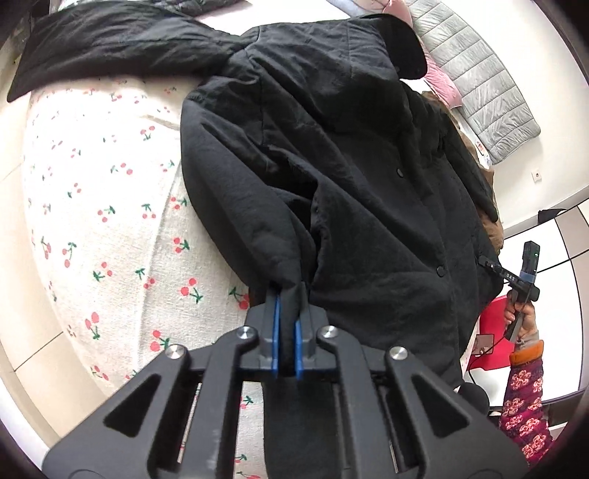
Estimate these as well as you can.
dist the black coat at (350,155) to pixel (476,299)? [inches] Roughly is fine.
Roughly 12 in in a straight line.

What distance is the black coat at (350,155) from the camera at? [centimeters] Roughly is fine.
Around 21 cm.

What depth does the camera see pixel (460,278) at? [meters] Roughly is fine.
Roughly 0.25 m from the viewpoint.

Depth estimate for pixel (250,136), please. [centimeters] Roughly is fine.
Roughly 15 cm from the viewpoint.

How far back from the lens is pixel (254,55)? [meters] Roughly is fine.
Looks like 0.16 m.

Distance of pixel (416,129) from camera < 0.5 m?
yes

